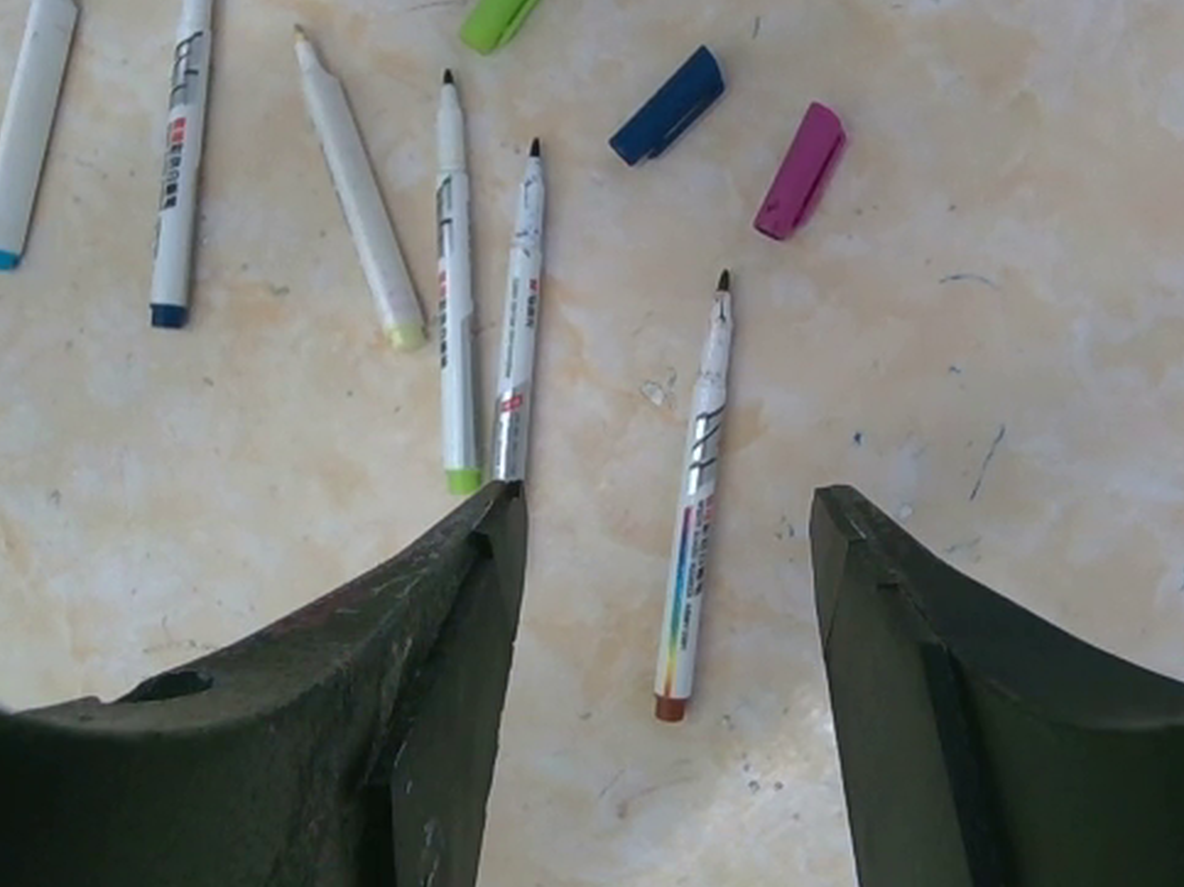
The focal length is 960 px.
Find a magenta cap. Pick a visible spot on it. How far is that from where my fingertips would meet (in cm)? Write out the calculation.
Where the fingertips would meet: pixel (671, 501), depth ≈ 14.9 cm
Magenta cap: pixel (797, 189), depth ≈ 28.9 cm
Forward = object depth - fingertip depth = 28.9 - 14.9 = 14.0 cm
Right of the fingertips ≈ 3.4 cm
Down from the fingertips ≈ -7.5 cm
Total distance = √(forward² + right² + down²) = √(14.0² + 3.4² + (-7.5)²) = 16.2 cm
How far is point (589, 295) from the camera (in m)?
0.302
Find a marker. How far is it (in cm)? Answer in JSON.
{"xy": [50, 20], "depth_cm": 31.6}
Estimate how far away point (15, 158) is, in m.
0.314
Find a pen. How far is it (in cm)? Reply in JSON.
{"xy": [192, 55], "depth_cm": 31.0}
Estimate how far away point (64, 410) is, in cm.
31.5
